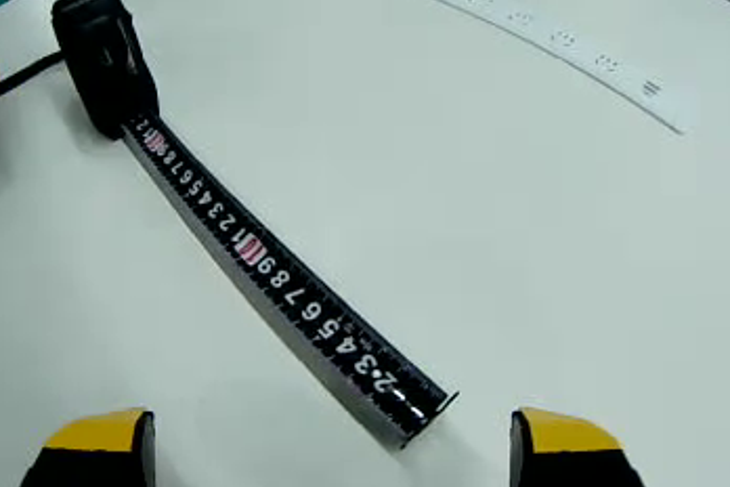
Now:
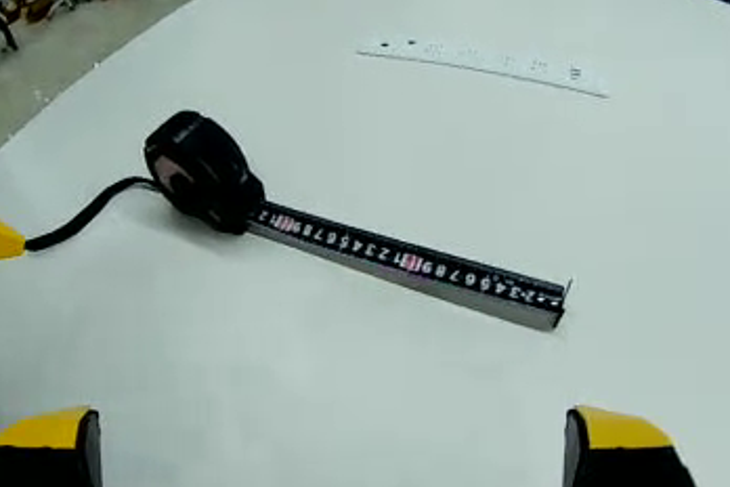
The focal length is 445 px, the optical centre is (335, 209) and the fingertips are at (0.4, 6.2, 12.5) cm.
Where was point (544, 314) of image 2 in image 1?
[390, 421]
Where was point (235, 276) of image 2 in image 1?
[83, 178]
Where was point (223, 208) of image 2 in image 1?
[97, 100]
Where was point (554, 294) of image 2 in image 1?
[425, 399]
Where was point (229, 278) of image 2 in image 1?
[78, 178]
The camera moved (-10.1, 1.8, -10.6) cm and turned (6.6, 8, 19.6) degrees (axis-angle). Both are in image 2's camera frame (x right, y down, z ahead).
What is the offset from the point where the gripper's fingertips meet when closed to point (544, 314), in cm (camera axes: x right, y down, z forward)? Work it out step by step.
Match in image 1: (390, 421)
Lens distortion: large, but it has little effect on this depth
Without the rotation = (390, 421) rotated by (-6.6, -8, -19.6) degrees = (410, 460)
Parallax in y = 460 − 314 = 146 px
Pixels from centre = 460 − 209 = 251 px
Depth = (focal length × move down − pixels from centre × move ahead) / parallax = (445 × 1.8 − 251 × (-10.6)) / 146 = (801 − (-2660.6)) / 146 = 3461.6 / 146 = 23.7 cm
Right of the camera ≈ 12.3 cm
Down from the camera ≈ 6.2 cm
Offset = (right, down, depth) − fingertips = (12.3, 6.2, 23.7) − (0.4, 6.2, 12.5) = (11.9, 0.0, 11.2) cm
Would the fingertips close on that exact spot? no
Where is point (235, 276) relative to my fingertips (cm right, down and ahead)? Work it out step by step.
Match in image 1: (83, 178)
Lens distortion: too large to triangulate
Depth by eye ≈ 31.3 cm
Right of the camera ≈ -7.2 cm
Down from the camera ≈ 4.8 cm
Offset = (right, down, depth) − fingertips = (-7.2, 4.8, 31.3) − (0.4, 6.2, 12.5) = (-7.6, -1.4, 18.8) cm
Would the fingertips close on that exact spot? no
